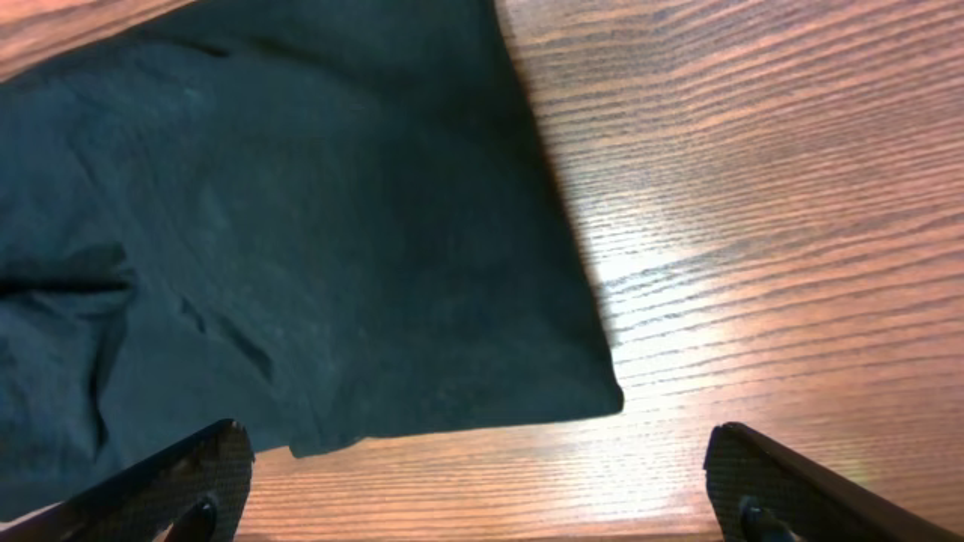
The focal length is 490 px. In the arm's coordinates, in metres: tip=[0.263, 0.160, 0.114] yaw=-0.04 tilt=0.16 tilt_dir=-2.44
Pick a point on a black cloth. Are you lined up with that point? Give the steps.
Black cloth: pixel (289, 258)
Where the gripper would land: (514, 206)
Offset right in the image ≈ -0.101 m
Offset up in the image ≈ -0.030 m
Image right, in the arm's axes = (cos(yaw), sin(yaw)) = (cos(-0.04), sin(-0.04)) = (0.999, -0.040)
Image up, in the arm's axes = (-sin(yaw), cos(yaw)) = (0.040, 0.999)
Move = offset right × image right + offset up × image up = -0.101 × (0.999, -0.040) + (-0.030) × (0.040, 0.999) = (-0.102, -0.026) m
Target = tip + move = (0.263, 0.160) + (-0.102, -0.026) = (0.161, 0.134) m
Distance to move = √((-0.102)² + (-0.026)²) = 0.105 m
Lined up (within 0.02 m)? 0.105 ≥ 0.02, so no
